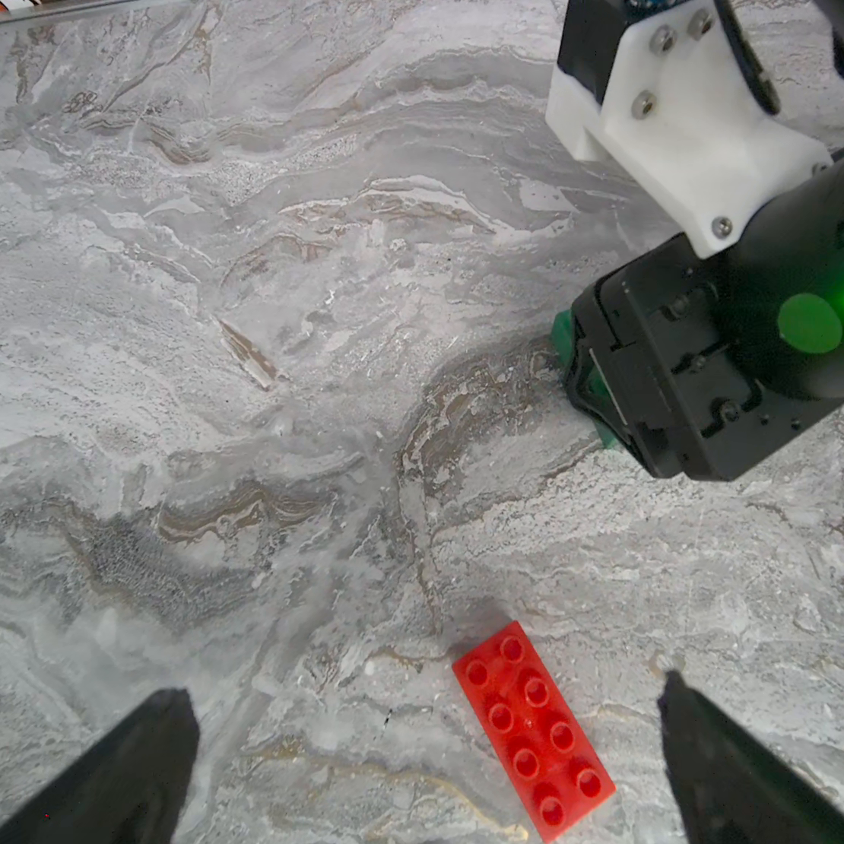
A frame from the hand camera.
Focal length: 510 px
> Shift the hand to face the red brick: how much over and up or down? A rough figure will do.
Right by 4 centimeters, down by 9 centimeters.
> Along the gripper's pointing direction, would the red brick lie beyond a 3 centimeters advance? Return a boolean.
True
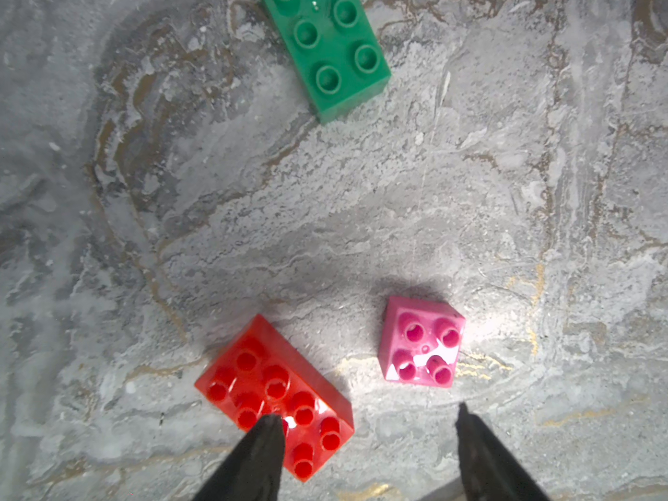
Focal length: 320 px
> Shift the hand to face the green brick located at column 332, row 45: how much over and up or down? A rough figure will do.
Left by 1 centimeter, up by 10 centimeters.
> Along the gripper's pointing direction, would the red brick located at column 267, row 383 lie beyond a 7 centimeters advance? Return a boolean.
False
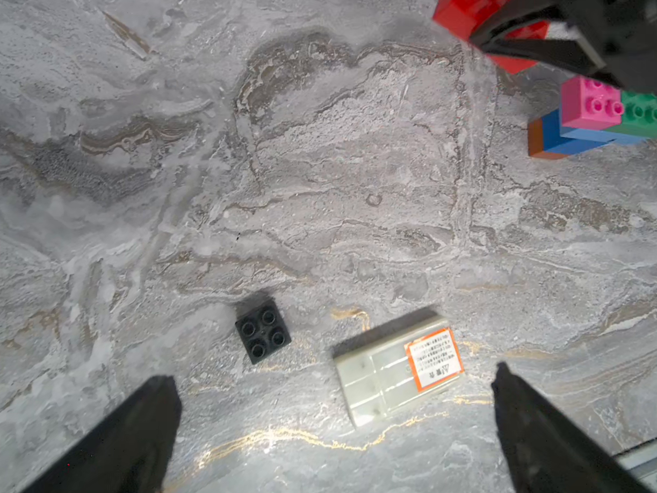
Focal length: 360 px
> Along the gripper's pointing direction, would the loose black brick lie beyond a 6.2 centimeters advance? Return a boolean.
True
